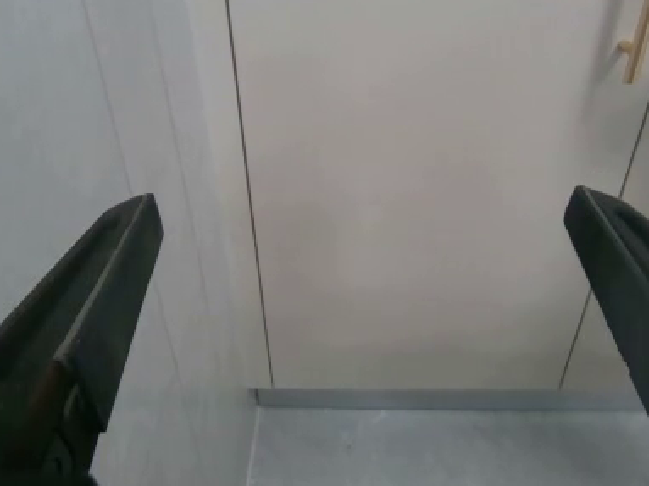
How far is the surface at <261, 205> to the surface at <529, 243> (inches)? 13.7in
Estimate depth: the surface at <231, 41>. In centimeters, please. 51.2cm
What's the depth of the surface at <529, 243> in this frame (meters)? 0.708m
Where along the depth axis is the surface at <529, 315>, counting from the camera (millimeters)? 784mm
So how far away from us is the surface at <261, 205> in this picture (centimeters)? 62.9cm
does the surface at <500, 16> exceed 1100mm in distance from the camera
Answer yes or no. No
